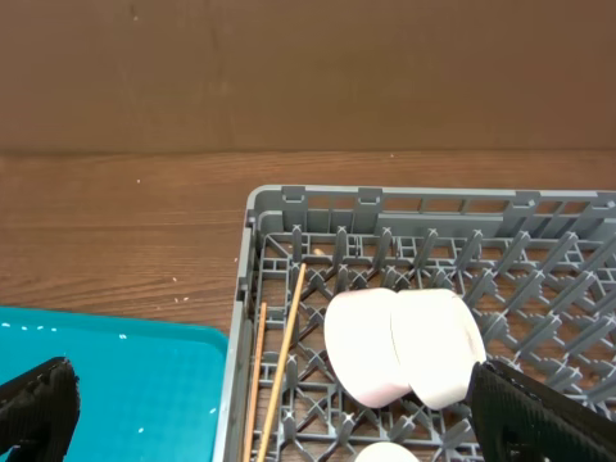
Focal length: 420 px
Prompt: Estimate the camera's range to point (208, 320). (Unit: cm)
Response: 52.2 cm

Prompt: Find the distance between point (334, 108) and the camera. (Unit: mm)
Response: 652 mm

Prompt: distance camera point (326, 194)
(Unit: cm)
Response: 53.2 cm

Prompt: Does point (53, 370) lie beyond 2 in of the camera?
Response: yep

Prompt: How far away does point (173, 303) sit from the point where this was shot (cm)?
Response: 53.5 cm

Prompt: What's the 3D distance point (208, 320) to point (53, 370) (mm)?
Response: 455 mm

